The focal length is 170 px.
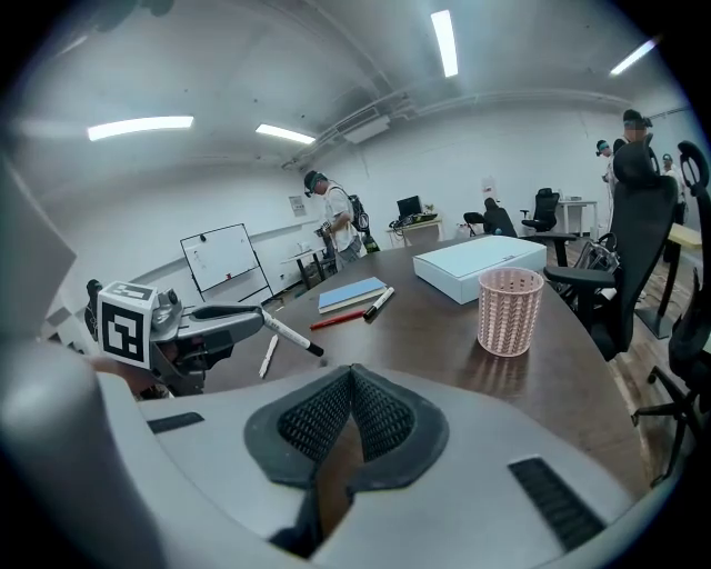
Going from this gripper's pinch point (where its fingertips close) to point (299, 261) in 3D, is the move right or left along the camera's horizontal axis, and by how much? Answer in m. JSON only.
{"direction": "left", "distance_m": 1.116}

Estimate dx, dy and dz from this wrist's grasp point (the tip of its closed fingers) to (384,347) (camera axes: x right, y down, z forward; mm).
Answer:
(63, 63, 177)

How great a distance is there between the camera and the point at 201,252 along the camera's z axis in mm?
2346

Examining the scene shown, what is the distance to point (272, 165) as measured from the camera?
3550mm

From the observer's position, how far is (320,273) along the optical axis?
12.098 feet

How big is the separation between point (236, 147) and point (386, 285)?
4.109m

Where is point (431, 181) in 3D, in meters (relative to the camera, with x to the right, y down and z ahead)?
(1.620, -2.079, 2.995)

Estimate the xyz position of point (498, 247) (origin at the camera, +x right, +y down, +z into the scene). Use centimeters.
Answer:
(41.6, -10.0, 39.0)

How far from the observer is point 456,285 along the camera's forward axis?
12.67 inches

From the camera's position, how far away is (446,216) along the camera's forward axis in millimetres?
3118

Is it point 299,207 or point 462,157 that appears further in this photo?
point 299,207

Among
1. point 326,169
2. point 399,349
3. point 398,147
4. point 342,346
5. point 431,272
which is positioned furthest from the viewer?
point 326,169

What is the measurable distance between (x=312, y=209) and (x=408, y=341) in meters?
5.096

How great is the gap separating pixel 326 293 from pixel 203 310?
436 millimetres

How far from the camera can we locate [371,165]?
348.1cm

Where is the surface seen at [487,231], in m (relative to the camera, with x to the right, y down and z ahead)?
(2.216, -0.834, 2.292)

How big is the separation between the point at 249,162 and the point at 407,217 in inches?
147.60

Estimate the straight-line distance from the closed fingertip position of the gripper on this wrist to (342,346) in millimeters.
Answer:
226

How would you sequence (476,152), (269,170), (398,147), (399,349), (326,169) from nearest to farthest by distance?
1. (399,349)
2. (476,152)
3. (398,147)
4. (269,170)
5. (326,169)

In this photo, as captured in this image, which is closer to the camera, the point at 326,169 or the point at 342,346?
the point at 342,346

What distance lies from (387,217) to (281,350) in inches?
155.99

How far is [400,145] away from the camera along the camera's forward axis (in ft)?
9.791

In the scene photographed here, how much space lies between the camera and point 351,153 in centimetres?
359.6

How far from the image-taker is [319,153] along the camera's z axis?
396.2 centimetres

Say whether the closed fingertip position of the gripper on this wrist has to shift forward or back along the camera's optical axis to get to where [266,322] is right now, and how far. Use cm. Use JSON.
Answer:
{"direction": "forward", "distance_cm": 10.4}

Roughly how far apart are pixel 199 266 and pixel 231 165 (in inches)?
91.27

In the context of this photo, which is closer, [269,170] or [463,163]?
[463,163]
